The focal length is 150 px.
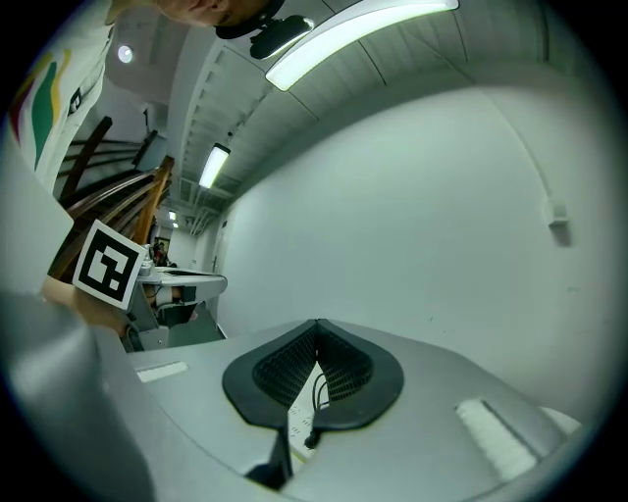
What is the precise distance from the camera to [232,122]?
1242 mm

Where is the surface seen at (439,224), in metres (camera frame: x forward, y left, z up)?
(0.450, -0.454, 0.088)

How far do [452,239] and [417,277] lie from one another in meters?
0.187

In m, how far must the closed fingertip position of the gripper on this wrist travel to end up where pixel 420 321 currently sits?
0.537

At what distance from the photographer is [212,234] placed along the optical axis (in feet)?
11.222

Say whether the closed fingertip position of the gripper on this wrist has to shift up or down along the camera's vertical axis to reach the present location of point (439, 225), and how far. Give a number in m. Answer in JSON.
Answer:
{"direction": "up", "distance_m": 0.137}

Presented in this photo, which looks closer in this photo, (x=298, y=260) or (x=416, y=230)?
(x=416, y=230)

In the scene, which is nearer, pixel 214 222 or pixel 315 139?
pixel 315 139

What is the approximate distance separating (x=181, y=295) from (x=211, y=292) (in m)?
0.040

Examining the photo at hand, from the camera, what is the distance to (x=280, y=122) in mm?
1264

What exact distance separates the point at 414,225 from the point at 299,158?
1132 mm

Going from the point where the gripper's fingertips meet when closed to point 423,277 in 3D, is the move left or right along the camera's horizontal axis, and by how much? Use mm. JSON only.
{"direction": "right", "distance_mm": 393}

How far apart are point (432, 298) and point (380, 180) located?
21.98 inches

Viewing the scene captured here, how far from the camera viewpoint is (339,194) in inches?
31.91

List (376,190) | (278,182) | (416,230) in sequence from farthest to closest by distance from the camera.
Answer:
(278,182) > (376,190) > (416,230)

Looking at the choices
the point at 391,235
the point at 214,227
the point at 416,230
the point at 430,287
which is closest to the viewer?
the point at 430,287

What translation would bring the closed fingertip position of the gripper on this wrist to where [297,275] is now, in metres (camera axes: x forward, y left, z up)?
(0.795, 0.104, -0.114)

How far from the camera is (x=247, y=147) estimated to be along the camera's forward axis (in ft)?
5.388

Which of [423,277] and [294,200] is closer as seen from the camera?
[423,277]

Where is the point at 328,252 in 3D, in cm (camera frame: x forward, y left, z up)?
(77.9, -6.6, -2.4)

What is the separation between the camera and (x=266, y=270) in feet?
3.836

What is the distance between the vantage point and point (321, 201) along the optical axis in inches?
35.27

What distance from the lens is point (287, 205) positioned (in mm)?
1153

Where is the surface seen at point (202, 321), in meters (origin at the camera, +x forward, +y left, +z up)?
(2.073, 1.982, -1.285)

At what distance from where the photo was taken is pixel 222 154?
1349mm

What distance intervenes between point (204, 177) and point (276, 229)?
5.708 feet

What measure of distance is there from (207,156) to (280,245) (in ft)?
6.834
